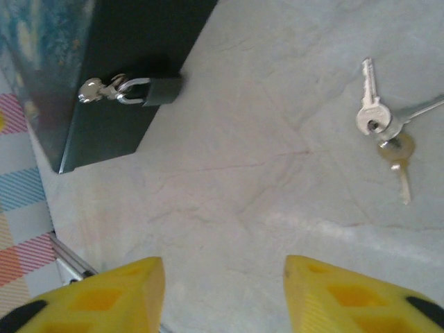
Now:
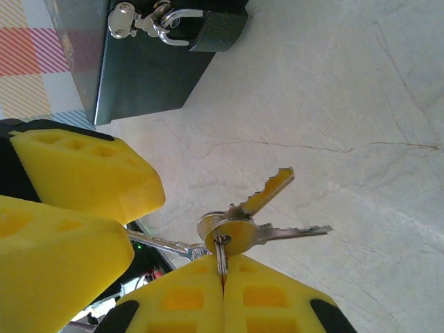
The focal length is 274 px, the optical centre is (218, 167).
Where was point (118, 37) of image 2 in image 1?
[85, 101]
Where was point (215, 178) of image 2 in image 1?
[170, 207]
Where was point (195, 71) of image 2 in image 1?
[144, 121]
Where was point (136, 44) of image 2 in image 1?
[97, 106]
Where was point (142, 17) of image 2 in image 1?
[105, 86]
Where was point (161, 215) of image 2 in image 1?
[122, 257]
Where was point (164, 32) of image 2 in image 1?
[122, 95]
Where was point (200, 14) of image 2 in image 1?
[148, 81]
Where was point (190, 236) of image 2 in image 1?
hidden
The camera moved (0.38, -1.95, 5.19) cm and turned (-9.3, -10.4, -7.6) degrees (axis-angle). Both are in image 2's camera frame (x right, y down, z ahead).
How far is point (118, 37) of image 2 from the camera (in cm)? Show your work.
Match in image 1: (85, 101)
Lens distortion: small
Without the rotation = (85, 101) rotated by (9.3, 10.4, 7.6) degrees = (149, 44)
Disparity in x = 149 - 118 = 31 px
Pixels from centre = 149 - 218 = -69 px
Depth = (focal length · move right - pixels from centre · move ahead) / disparity = (274 · 0.38 - (-69) · 5.19) / 31 = (104.12 - (-358.11)) / 31 = 462.23 / 31 = 14.9 cm
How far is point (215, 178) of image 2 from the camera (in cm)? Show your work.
Match in image 1: (170, 207)
Lens distortion: small
Without the rotation = (170, 207) rotated by (9.3, 10.4, 7.6) degrees = (219, 159)
Disparity in y = 159 - 178 = -19 px
Pixels from centre = 159 - 167 = -8 px
Depth = (focal length · move down - pixels from centre · move ahead) / disparity = (274 · (-1.95) - (-8) · 5.19) / (-19) = (-534.3 - (-41.52)) / (-19) = -492.78 / (-19) = 25.9 cm
